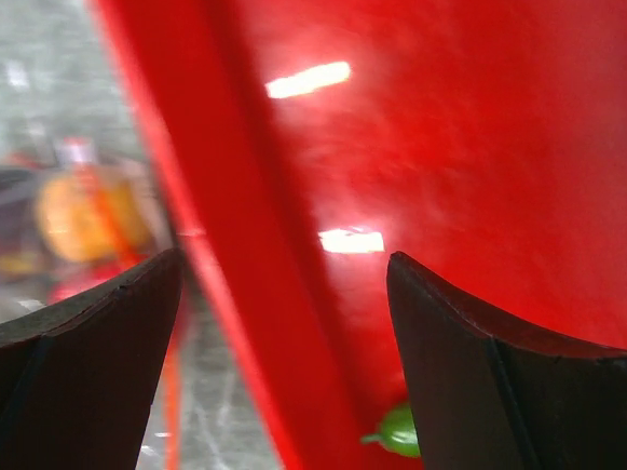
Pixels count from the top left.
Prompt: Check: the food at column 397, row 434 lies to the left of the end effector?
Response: No.

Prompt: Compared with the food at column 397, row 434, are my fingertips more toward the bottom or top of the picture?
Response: Top.

